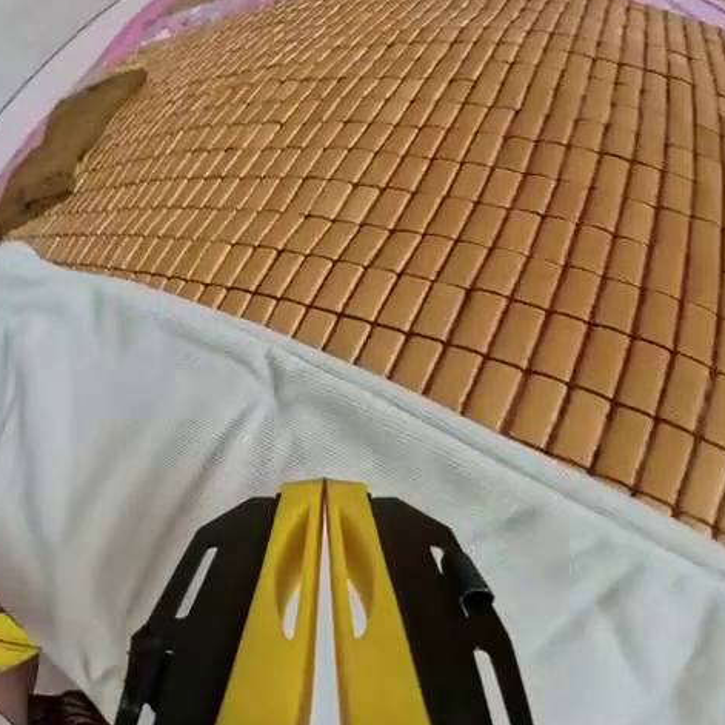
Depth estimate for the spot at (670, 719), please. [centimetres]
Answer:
approx. 11.5 centimetres
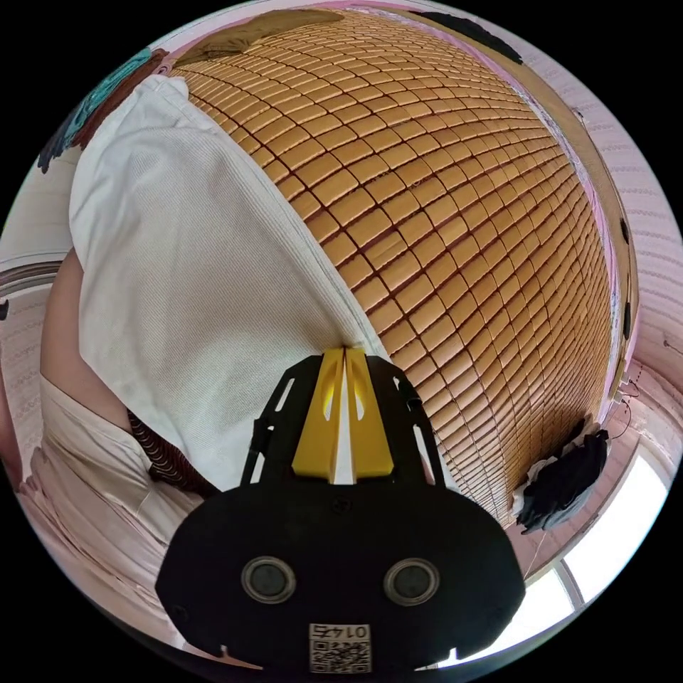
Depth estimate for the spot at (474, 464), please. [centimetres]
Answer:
approx. 23.9 centimetres
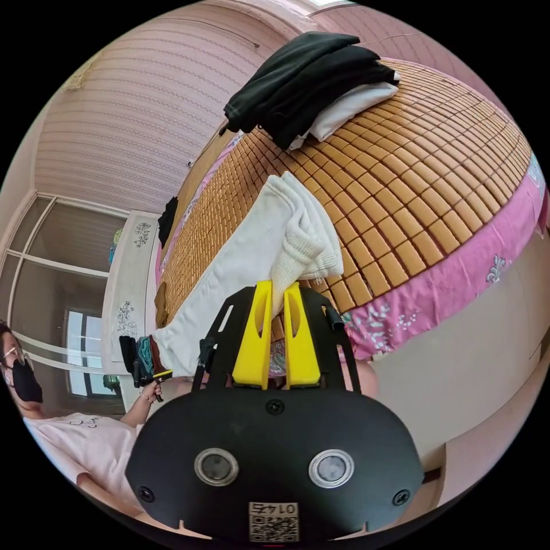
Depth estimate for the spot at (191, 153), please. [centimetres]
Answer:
approx. 116.3 centimetres
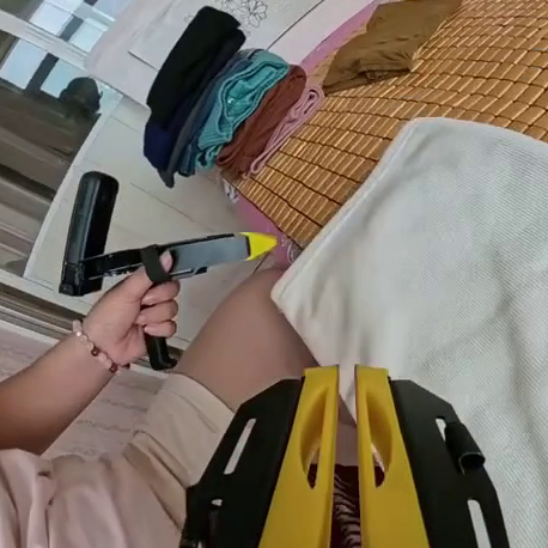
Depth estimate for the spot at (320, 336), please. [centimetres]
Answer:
approx. 27.0 centimetres
